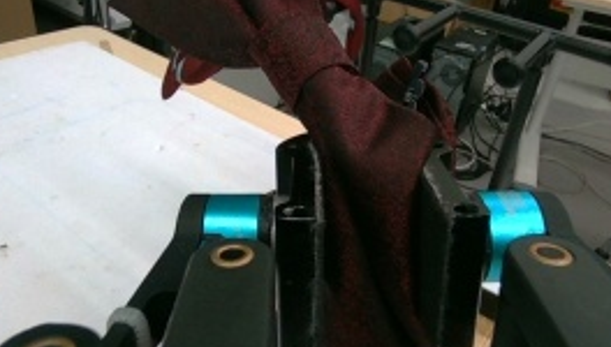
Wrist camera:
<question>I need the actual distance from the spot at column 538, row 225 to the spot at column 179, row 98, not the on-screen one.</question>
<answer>roughly 49.3 centimetres</answer>
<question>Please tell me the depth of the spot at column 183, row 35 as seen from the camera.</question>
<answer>roughly 11.6 centimetres</answer>
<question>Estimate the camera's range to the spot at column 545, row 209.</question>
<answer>roughly 8.4 centimetres</answer>
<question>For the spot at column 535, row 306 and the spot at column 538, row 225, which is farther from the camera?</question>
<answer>the spot at column 538, row 225</answer>
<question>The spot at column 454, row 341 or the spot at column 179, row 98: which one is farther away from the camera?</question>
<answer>the spot at column 179, row 98</answer>
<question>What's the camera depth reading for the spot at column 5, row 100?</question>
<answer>roughly 50.1 centimetres</answer>
